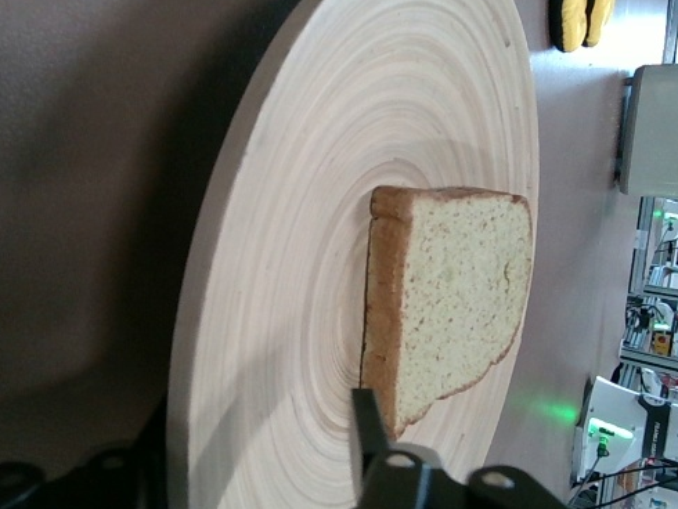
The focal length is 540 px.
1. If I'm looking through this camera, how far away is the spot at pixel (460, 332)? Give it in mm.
291mm.
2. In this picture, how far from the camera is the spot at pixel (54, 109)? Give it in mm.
127mm.
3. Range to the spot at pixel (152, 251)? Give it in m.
0.159m.
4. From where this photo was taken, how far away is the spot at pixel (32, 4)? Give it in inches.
4.7in.
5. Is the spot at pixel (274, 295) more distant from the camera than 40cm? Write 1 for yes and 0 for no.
0
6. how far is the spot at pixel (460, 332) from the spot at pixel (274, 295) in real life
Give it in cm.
14.3cm.
